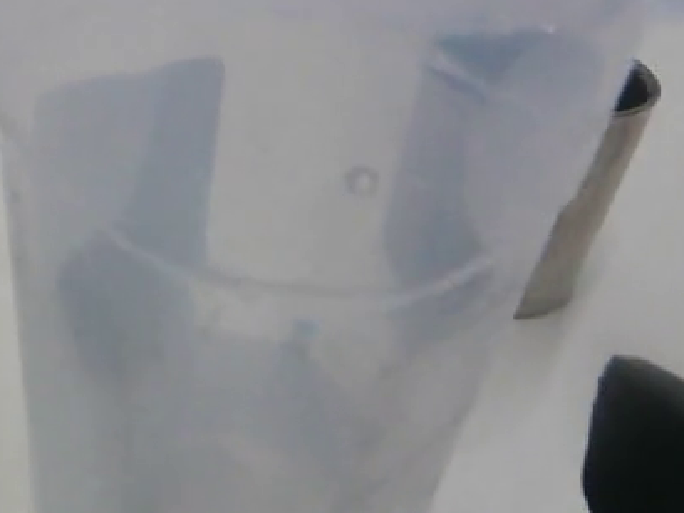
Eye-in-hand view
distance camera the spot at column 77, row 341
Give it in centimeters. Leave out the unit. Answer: 23.0
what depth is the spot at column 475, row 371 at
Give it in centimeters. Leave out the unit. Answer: 25.7
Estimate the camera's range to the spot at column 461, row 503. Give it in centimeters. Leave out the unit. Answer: 21.8
